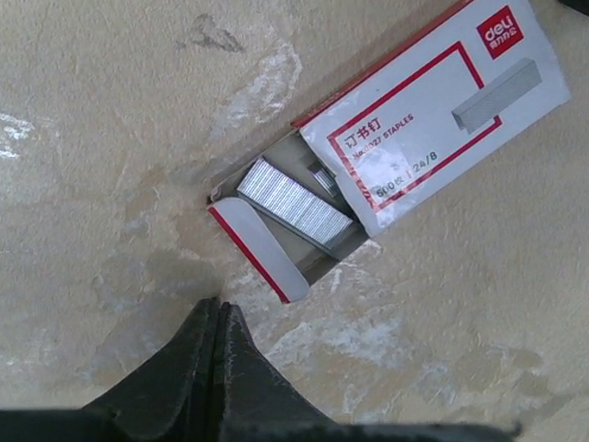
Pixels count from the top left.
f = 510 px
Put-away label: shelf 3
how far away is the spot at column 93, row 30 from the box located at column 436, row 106 ~92 millimeters
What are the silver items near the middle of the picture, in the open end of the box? Staples
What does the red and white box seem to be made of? Thin cardboard
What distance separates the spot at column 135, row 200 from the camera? ~141 millimeters
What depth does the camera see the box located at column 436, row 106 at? ~142 millimeters
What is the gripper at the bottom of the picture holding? Nothing
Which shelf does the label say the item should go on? The label says it should go on shelf 3.
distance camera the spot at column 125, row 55 ~130 millimeters
